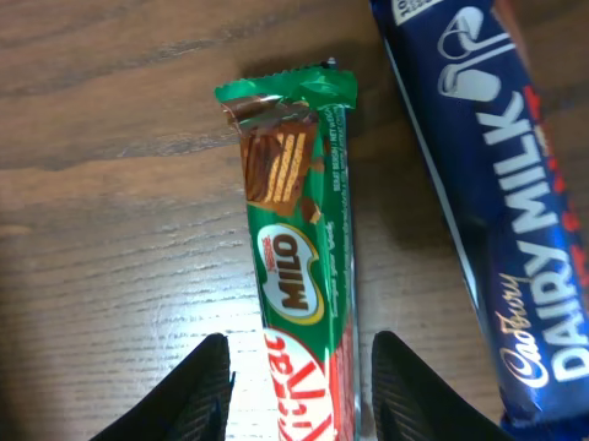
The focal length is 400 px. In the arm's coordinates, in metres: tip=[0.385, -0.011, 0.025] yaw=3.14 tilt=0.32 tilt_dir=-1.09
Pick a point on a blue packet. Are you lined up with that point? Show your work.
Blue packet: pixel (571, 396)
Spot straight below the gripper: (301, 344)
Offset right in the image ≈ 0.070 m
Offset up in the image ≈ -0.012 m
Image right, in the arm's axes = (cos(yaw), sin(yaw)) = (cos(3.14), sin(3.14)) = (-1.000, 0.002)
Image up, in the arm's axes = (-sin(yaw), cos(yaw)) = (-0.002, -1.000)
Move = offset right × image right + offset up × image up = 0.070 × (-1.000, 0.002) + (-0.012) × (-0.002, -1.000) = (-0.070, 0.012) m
Goal = tip + move = (0.385, -0.011) + (-0.070, 0.012) = (0.315, 0.001) m
Distance to move = √((-0.070)² + 0.012²) = 0.071 m
Lined up (within 0.02 m)? 0.071 ≥ 0.02, so no
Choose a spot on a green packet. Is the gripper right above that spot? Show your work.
Green packet: pixel (284, 108)
Spot straight below the gripper: (301, 344)
Offset right in the image ≈ -0.006 m
Offset up in the image ≈ 0.062 m
Image right, in the arm's axes = (cos(yaw), sin(yaw)) = (cos(3.14), sin(3.14)) = (-1.000, 0.002)
Image up, in the arm's axes = (-sin(yaw), cos(yaw)) = (-0.002, -1.000)
Move = offset right × image right + offset up × image up = -0.006 × (-1.000, 0.002) + 0.062 × (-0.002, -1.000) = (0.006, -0.062) m
Goal = tip + move = (0.385, -0.011) + (0.006, -0.062) = (0.391, -0.073) m
Distance to move = √(0.006² + (-0.062)²) = 0.062 m
Lined up (within 0.02 m)? 0.062 ≥ 0.02, so no
